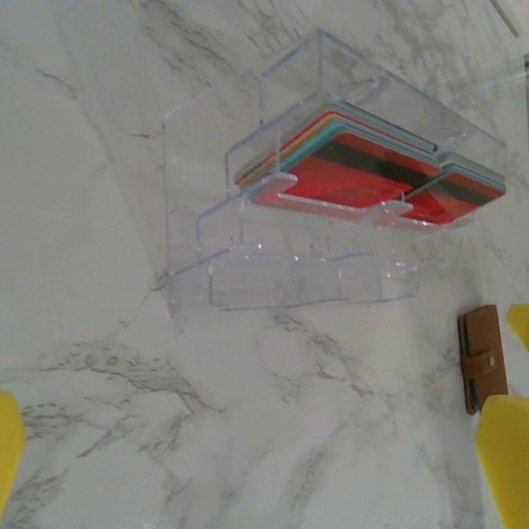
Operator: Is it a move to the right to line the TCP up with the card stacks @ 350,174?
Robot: yes
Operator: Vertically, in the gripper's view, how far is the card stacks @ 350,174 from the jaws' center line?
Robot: up 1.3 cm
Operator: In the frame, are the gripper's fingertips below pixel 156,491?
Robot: no
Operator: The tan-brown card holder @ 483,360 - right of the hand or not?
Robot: yes
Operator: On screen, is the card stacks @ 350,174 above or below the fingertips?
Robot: above
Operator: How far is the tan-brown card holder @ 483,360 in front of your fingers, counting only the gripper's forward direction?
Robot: 29.0 cm
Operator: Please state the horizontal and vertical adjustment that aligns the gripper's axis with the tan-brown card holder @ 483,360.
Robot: right 23.4 cm, down 22.5 cm
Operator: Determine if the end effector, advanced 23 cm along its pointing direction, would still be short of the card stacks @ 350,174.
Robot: no
